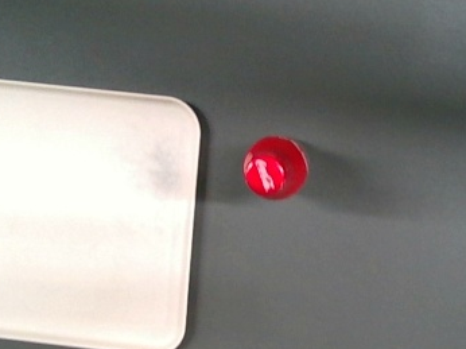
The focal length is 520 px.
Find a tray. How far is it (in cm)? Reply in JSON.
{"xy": [24, 209], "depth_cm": 53.4}
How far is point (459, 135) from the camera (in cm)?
51.4
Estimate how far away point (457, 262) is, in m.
0.532
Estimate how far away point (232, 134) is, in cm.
51.8
